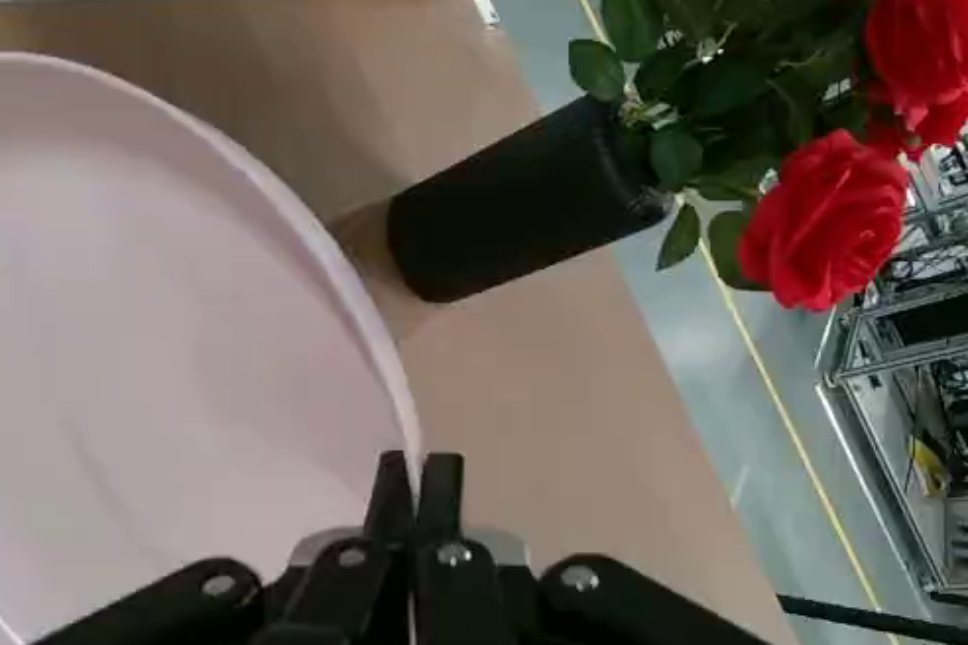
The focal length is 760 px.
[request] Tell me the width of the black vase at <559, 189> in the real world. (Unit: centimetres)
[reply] about 8.9 cm
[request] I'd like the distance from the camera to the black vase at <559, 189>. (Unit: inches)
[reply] about 18.8 in
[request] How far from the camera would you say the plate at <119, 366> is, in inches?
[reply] about 7.4 in
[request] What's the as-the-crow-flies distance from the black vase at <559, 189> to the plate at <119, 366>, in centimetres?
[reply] about 32.8 cm
